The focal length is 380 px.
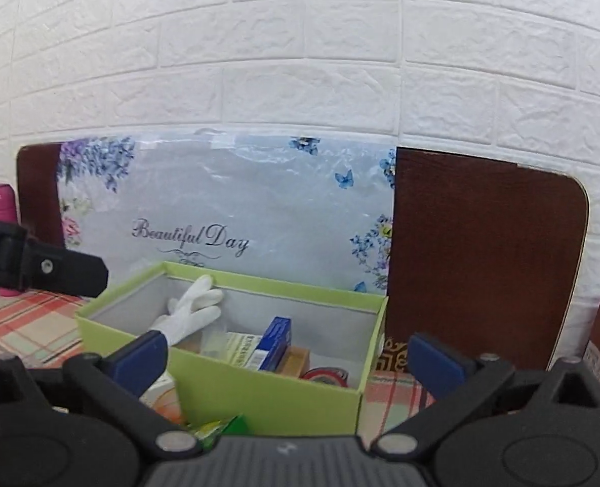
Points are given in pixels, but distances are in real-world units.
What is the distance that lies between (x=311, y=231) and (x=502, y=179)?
0.667 feet

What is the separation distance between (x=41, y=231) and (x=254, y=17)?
1.620ft

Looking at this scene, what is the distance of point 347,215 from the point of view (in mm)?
379

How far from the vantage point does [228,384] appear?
271mm

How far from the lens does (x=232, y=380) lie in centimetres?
26.8

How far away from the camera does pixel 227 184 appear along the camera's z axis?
1.346 feet

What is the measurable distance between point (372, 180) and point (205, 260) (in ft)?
0.715

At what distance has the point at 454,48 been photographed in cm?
32.4

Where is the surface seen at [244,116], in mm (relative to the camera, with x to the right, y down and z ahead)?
(-62, -146, 411)

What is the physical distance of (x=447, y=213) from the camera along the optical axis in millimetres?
351

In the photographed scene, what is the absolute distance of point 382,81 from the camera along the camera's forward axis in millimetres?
356

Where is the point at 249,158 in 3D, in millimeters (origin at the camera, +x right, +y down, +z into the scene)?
(-53, -91, 395)

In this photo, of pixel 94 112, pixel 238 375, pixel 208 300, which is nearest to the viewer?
pixel 238 375

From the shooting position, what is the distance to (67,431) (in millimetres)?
51

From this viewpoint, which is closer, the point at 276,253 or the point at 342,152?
the point at 342,152

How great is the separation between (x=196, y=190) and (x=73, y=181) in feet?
0.737

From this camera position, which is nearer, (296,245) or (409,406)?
(409,406)

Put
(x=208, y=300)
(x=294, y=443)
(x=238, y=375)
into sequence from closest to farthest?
(x=294, y=443) → (x=238, y=375) → (x=208, y=300)

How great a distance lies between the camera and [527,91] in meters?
0.312

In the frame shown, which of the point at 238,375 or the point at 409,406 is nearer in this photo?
the point at 238,375

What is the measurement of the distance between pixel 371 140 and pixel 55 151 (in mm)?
475

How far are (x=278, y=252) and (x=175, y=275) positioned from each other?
14.4 centimetres

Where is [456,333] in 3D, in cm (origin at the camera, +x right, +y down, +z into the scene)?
(17.0, 9.6, 37.5)
